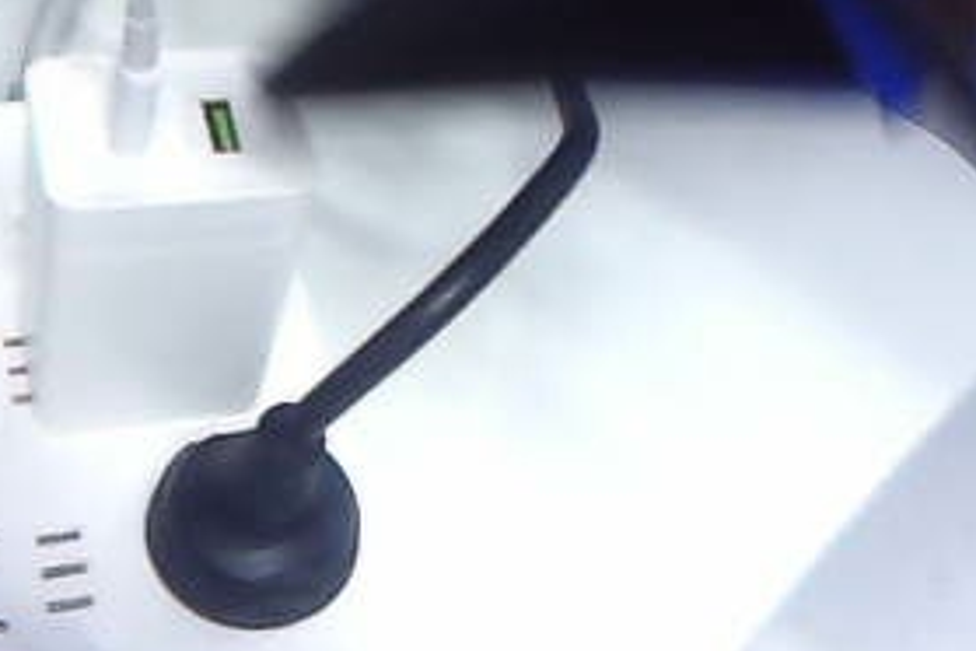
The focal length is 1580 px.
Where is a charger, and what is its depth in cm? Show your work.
Location: (159, 250)
Endpoints: (29, 239), (299, 239)
Span in pixels = 299 - 29 = 270 px
Physical span ≈ 4.4 cm
Distance from the camera = focal length × physical span / span in pixels = 1580 × 4.4 / 270 = 25.7 cm
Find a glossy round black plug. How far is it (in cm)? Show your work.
Location: (253, 512)
Endpoints: (160, 575), (348, 481)
Span in pixels = √((348 - 160)² + (575 - 481)²) = 210 px
Physical span ≈ 3.6 cm
Distance from the camera = focal length × physical span / span in pixels = 1580 × 3.6 / 210 = 27.1 cm
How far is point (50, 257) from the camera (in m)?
0.257
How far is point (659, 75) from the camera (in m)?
0.213
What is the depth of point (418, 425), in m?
0.342
